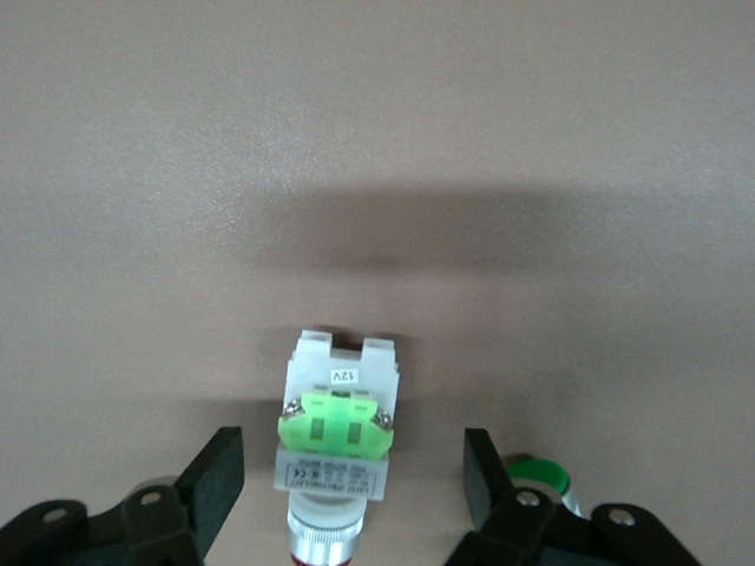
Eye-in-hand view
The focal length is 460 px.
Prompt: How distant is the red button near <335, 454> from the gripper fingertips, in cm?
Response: roughly 1.9 cm

